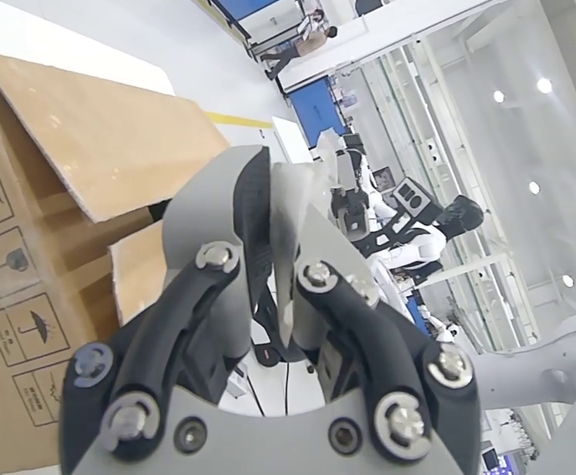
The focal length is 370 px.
[request] What's the distance from my viewpoint to the point at [535, 146]?
[reply] Approx. 507cm
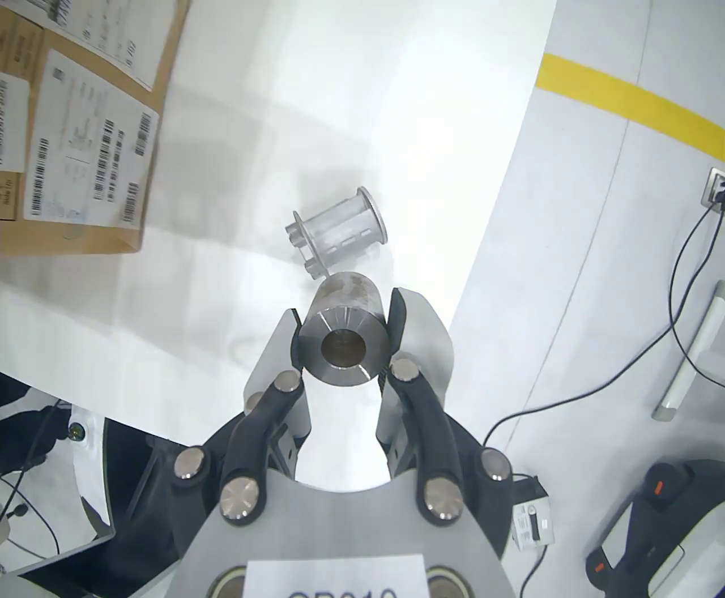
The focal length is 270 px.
[request] What's the distance from my viewpoint to the grey flanged spool seen at [340, 237]?
[reply] Approx. 21cm
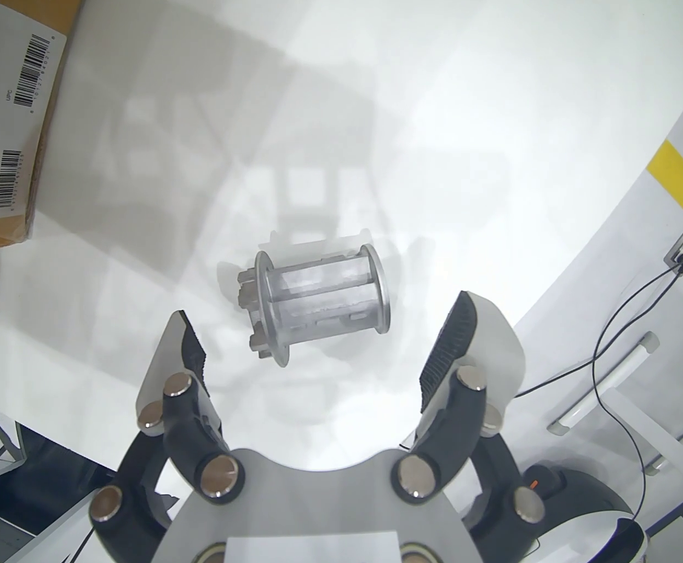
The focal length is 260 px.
[request] What's the distance from my viewpoint to the point at [617, 323]?
[reply] Approx. 77cm
